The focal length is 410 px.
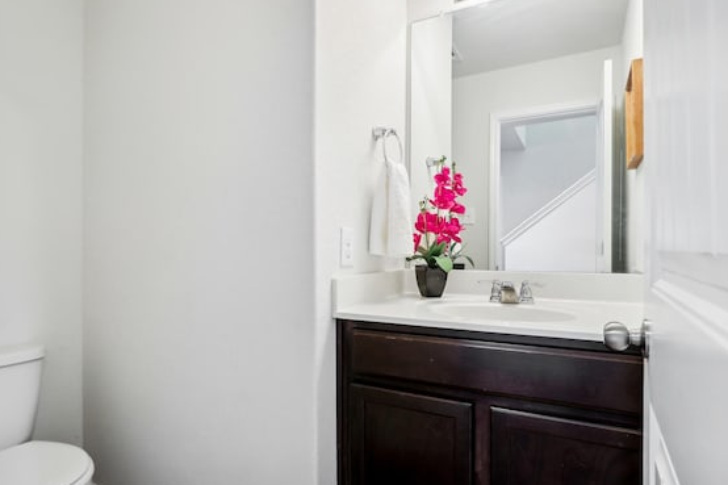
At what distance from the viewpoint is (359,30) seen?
1.48m

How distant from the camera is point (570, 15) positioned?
1.58m

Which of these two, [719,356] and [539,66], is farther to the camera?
[539,66]

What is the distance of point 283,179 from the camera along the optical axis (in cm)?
128

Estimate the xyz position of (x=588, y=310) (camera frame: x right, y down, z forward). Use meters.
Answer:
(0.75, 0.23, 1.36)

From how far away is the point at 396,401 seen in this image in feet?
3.97

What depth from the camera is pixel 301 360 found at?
4.09 feet

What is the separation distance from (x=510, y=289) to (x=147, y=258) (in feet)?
4.56

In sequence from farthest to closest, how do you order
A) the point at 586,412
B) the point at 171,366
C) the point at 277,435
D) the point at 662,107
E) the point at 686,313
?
the point at 171,366, the point at 277,435, the point at 586,412, the point at 662,107, the point at 686,313

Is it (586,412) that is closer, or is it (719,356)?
(719,356)

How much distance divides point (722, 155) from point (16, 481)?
5.71 feet

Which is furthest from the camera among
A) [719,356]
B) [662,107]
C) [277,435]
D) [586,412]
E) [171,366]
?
[171,366]

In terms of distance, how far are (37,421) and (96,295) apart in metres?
0.55

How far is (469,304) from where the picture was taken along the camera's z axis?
1.53 metres

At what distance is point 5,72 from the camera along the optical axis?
1619 millimetres

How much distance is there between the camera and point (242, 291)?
1365 mm

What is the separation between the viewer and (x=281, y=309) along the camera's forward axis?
128cm

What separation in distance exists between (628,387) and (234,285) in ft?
3.76

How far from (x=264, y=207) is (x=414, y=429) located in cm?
81

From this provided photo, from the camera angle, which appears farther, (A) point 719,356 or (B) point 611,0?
(B) point 611,0

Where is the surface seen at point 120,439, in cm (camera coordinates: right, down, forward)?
(-100, 81, 172)

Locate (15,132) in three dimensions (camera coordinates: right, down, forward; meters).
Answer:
(-1.35, -0.43, 1.65)

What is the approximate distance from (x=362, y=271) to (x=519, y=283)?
2.11 feet
